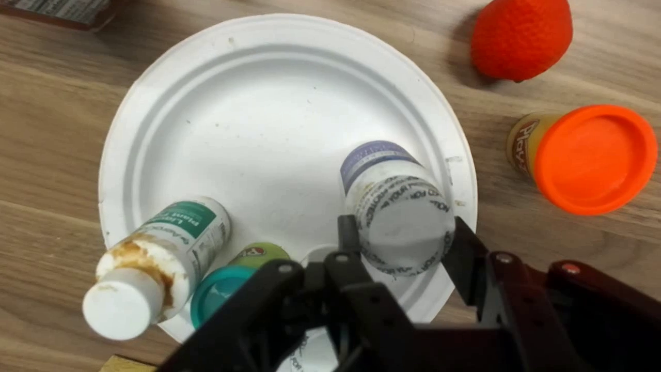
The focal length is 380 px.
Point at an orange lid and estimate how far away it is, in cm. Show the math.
Position in the image: (594, 159)
Edges: (556, 120), (634, 197)
Span in the image = sqrt((634 - 556)^2 + (197 - 120)^2) = 110 px
True span ≈ 5.3 cm
Distance from the camera = focal length * true span / span in the image = 380 * 5.3 / 110 = 18.3 cm
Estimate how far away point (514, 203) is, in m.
0.24
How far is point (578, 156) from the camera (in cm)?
17.6
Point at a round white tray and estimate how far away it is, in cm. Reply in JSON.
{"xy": [258, 119], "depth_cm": 22.4}
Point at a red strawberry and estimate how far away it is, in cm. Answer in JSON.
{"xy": [522, 39], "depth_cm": 17.2}
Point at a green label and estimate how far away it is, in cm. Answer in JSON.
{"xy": [185, 218], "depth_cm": 20.1}
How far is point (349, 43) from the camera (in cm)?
19.3
